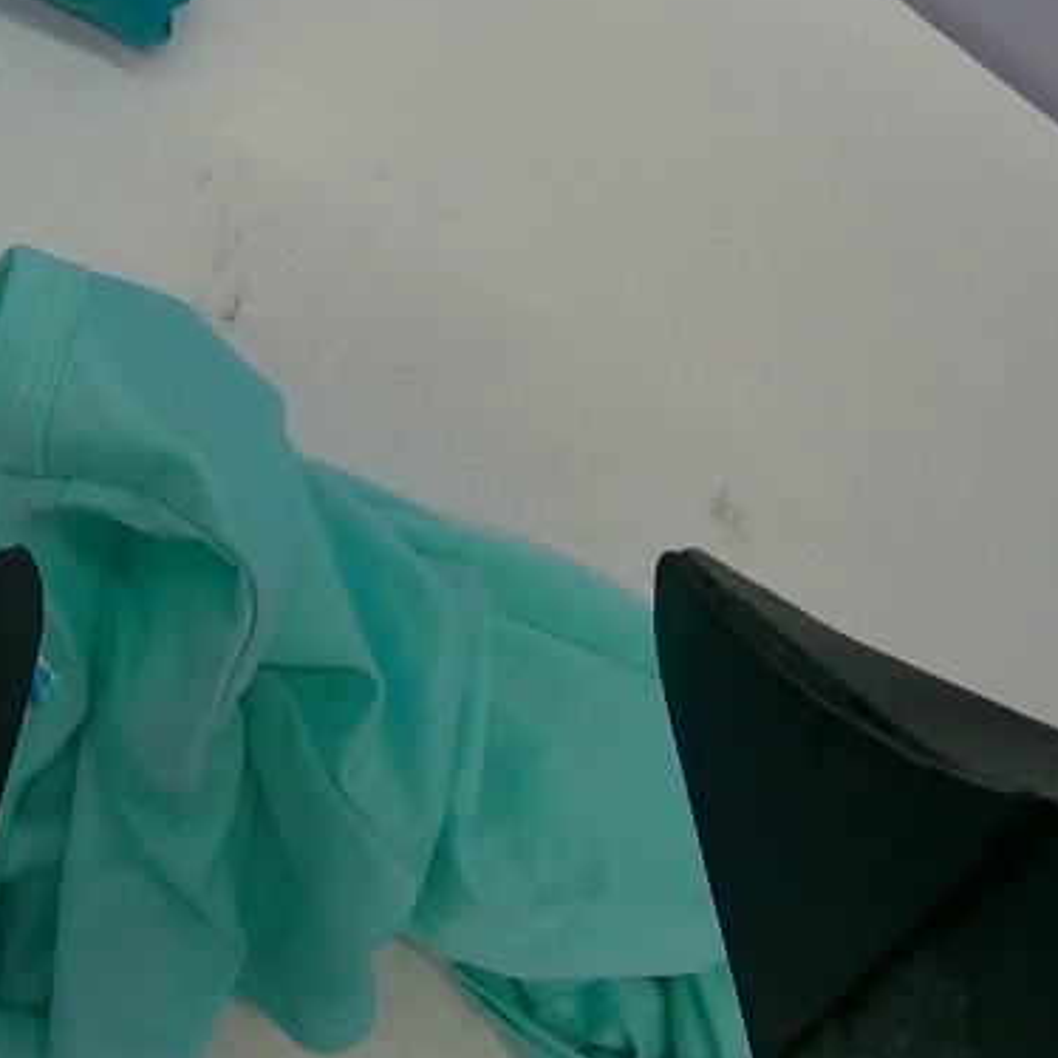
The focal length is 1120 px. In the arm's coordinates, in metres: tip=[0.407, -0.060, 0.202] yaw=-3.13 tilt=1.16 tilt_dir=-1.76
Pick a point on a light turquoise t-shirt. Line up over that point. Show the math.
Light turquoise t-shirt: pixel (340, 719)
Spot straight below the gripper: (234, 603)
Error right in the picture ≈ 0.046 m
Error up in the picture ≈ -0.022 m
Picture right, in the arm's axes = (cos(yaw), sin(yaw)) = (cos(-3.13), sin(-3.13)) = (-1.000, -0.012)
Picture up, in the arm's axes = (-sin(yaw), cos(yaw)) = (0.012, -1.000)
Move = error right · picture right + error up · picture up = 0.046 · (-1.000, -0.012) + (-0.022) · (0.012, -1.000) = (-0.046, 0.021) m
New position = tip + move = (0.407, -0.060) + (-0.046, 0.021) = (0.361, -0.039) m
Length of the move = √((-0.046)² + 0.021²) = 0.051 m
Lined up before the move (within 0.02 m)? 0.051 ≥ 0.02, so no
